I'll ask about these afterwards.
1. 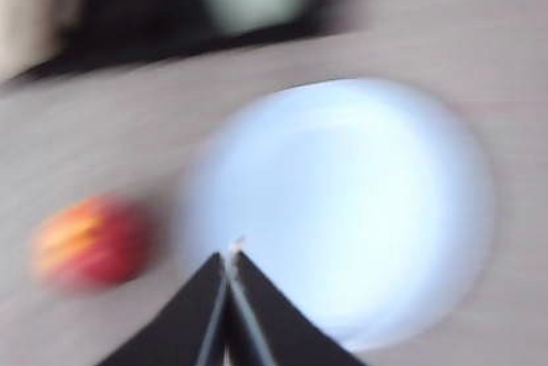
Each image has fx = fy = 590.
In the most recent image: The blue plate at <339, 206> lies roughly 30.9 cm from the fingertips.
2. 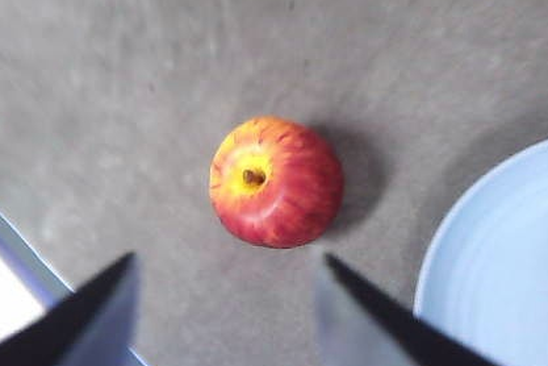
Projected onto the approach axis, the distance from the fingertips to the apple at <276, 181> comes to 16.7 cm.
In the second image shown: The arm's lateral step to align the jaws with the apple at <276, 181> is 2.4 cm right.
